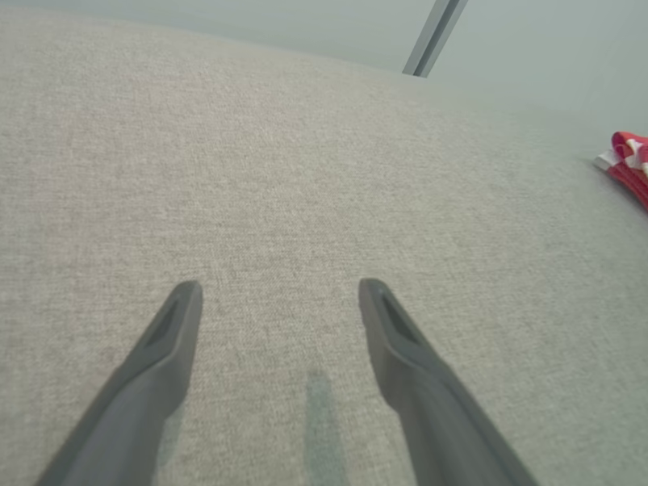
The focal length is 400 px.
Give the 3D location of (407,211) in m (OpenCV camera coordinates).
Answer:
(0.042, -0.016, 0.206)

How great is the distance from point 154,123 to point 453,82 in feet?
2.46

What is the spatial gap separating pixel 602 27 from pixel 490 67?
24.6 centimetres

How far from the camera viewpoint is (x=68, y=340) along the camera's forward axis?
108 millimetres

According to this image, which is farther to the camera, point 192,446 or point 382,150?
point 382,150

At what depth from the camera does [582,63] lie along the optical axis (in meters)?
0.87

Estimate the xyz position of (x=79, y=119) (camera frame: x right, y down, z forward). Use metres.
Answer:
(-0.112, -0.057, 0.171)

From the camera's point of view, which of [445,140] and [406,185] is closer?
[406,185]

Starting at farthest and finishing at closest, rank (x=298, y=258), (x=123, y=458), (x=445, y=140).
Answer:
(x=445, y=140) → (x=298, y=258) → (x=123, y=458)

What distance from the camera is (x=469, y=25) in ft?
2.38

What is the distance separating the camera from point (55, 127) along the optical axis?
0.16 m

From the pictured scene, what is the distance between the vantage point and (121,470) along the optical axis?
2.35 inches

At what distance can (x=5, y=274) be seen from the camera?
0.368ft

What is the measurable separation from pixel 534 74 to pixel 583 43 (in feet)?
0.35

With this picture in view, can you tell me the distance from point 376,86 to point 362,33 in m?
0.40

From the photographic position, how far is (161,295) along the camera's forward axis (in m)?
0.13

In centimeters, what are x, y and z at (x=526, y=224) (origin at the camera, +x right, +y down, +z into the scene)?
(11.7, -1.1, 24.2)

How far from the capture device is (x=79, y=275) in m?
0.12

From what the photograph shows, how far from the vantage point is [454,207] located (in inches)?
8.87

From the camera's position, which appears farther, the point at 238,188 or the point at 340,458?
the point at 238,188

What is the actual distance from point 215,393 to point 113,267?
54mm

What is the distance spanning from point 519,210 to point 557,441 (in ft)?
0.45

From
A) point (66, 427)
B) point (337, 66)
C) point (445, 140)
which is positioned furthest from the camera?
point (337, 66)
